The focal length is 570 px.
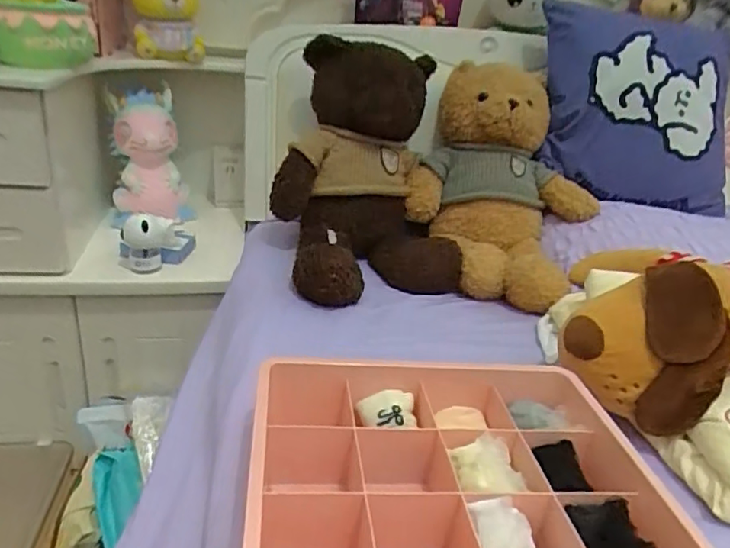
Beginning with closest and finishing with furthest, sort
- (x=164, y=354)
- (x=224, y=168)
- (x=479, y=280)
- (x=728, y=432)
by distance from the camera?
(x=728, y=432)
(x=479, y=280)
(x=164, y=354)
(x=224, y=168)

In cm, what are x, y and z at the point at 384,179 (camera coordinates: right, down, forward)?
(3.1, -14.6, 88.3)

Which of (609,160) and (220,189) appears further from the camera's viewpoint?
(220,189)

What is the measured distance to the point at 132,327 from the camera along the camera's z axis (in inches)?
34.52

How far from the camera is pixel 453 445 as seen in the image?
47.3cm

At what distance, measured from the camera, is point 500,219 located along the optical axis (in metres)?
0.880

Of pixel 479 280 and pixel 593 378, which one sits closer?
pixel 593 378

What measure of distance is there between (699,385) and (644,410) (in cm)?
5.3

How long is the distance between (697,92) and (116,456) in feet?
3.535

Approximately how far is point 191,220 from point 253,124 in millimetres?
210

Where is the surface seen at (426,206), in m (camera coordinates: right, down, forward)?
(0.098, -0.107, 0.906)

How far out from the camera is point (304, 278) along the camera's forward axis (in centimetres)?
74.5

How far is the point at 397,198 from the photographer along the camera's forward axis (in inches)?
34.63

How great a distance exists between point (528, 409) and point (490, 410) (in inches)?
1.37

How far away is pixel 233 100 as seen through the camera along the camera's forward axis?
103.0 cm

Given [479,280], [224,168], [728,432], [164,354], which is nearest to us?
[728,432]

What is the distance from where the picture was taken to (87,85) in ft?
3.123

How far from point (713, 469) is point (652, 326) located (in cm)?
13.4

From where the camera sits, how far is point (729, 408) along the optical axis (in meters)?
0.524

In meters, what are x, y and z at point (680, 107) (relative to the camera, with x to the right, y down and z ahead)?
(0.525, -0.277, 0.950)

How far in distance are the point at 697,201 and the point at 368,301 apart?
626mm

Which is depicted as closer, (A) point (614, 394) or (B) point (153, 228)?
(A) point (614, 394)

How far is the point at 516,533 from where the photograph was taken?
0.393 m
